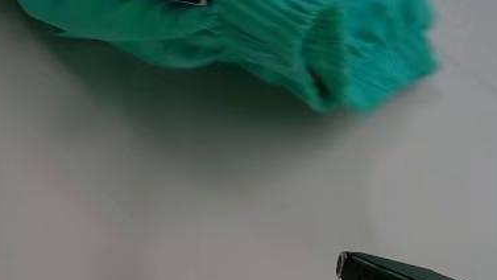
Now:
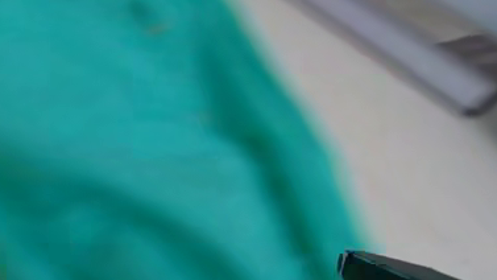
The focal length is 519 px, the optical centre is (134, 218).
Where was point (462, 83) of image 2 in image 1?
out of view
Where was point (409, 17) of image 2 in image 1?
out of view
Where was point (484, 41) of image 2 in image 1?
out of view
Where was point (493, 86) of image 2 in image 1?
out of view
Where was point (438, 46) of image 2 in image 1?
out of view
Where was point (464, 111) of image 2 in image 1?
out of view
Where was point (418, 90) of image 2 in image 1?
out of view
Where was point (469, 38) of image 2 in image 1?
out of view
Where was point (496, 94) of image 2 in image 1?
out of view
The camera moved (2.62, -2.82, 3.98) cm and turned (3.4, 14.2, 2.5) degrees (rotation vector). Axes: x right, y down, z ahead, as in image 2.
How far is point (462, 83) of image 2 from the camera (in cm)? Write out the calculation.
In image 1: out of view, so can't triangulate
Depth: about 47.4 cm
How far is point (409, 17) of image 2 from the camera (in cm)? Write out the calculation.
In image 1: out of view, so can't triangulate
Depth: about 49.9 cm
